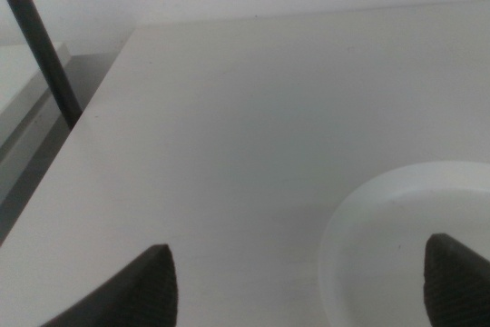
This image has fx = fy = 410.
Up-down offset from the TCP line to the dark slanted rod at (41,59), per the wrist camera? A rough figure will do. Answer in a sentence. In tool coordinates, the vertical delta from the gripper's pointing axis to the dark slanted rod at (41,59) is 1 in up.
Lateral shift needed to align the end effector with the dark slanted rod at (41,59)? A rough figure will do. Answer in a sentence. The side-to-side move that centers the gripper on the dark slanted rod at (41,59) is 9 in to the left.
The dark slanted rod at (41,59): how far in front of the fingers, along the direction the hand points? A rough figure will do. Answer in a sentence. Moving straight along its axis, the tool tip reaches the level of the dark slanted rod at (41,59) after 11 in.
